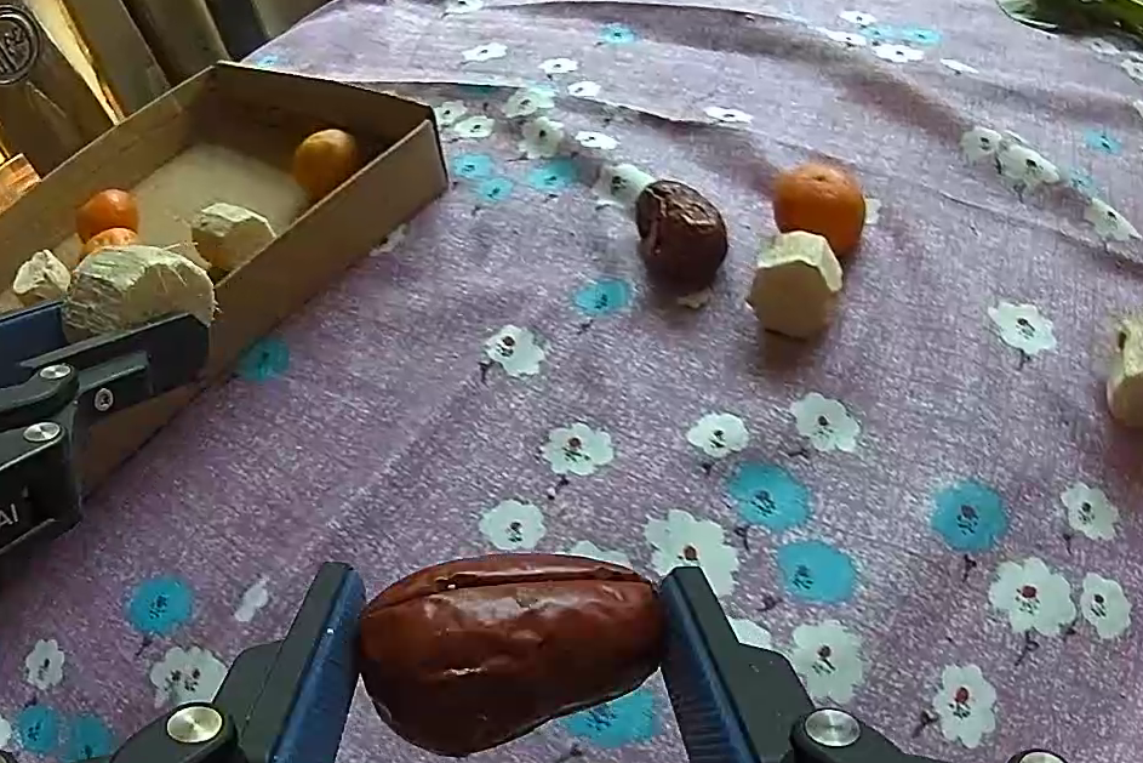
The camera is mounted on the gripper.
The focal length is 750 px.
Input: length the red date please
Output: Probably 4.5cm.
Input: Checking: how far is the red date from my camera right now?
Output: Somewhere near 10.1cm.
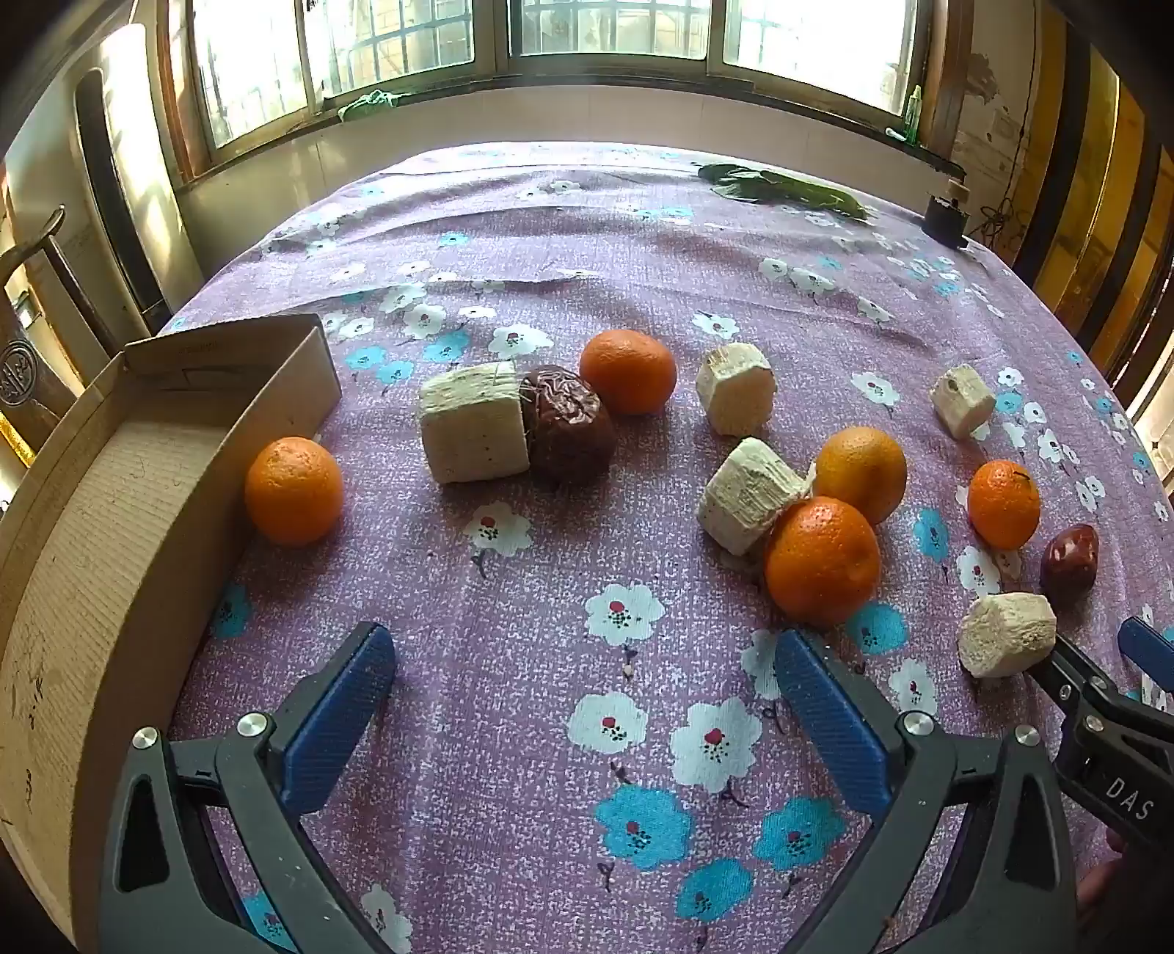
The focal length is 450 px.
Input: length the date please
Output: Probably 3.9cm.
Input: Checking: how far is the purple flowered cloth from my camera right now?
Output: Somewhere near 12.4cm.
